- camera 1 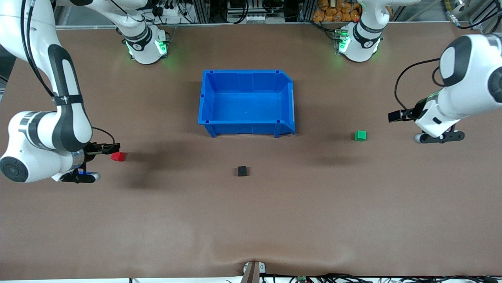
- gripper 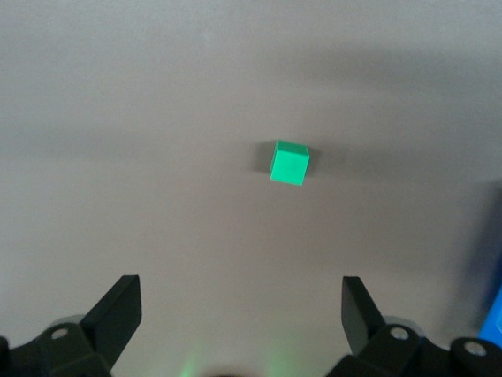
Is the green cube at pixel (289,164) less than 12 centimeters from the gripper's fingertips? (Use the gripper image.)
No
